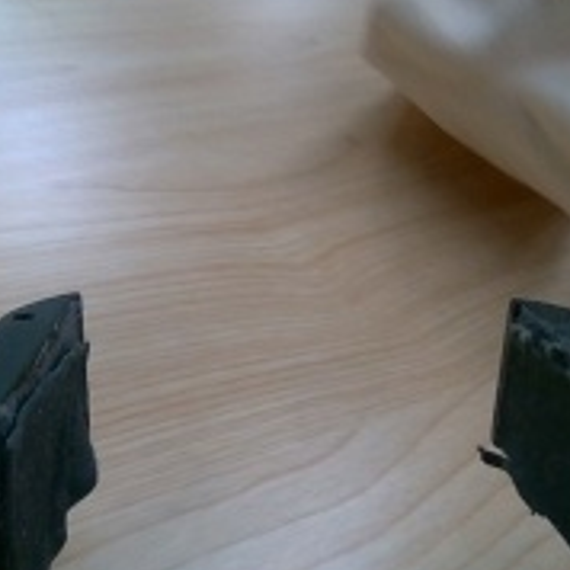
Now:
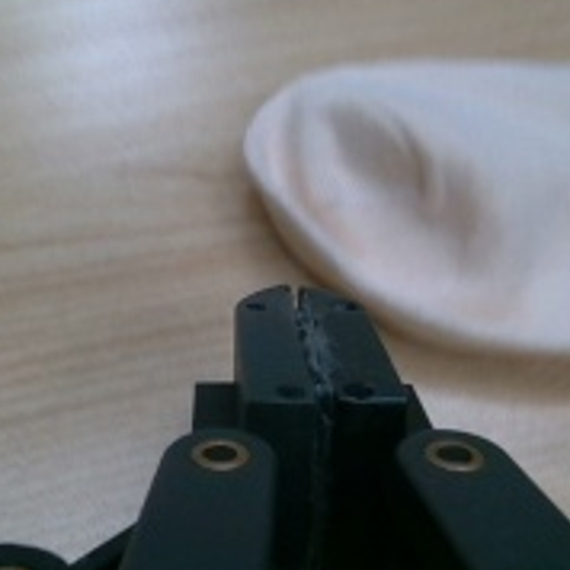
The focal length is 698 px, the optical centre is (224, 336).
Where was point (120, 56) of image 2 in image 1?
[51, 114]
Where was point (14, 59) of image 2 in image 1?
out of view
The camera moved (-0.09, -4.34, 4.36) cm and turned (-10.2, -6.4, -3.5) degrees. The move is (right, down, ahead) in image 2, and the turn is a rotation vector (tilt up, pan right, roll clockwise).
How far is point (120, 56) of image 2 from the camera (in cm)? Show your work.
Same point in image 1: (51, 114)
Lens distortion: small
Corrected for the turn = (51, 114) rotated by (10.2, 6.4, 3.5) degrees = (140, -35)
Parallax in y = -35 - 56 = -91 px
Pixels from centre = -35 - 336 = -371 px
Depth = (focal length × move down - pixels from centre × move ahead) / parallax = (698 × (-4.34) - (-371) × 4.36) / (-91) = (-3029.32 - (-1617.56)) / (-91) = -1411.76 / (-91) = 15.5 cm
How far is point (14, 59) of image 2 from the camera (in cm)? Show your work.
Same point in image 1: out of view, so can't triangulate
Depth ≈ 15.2 cm
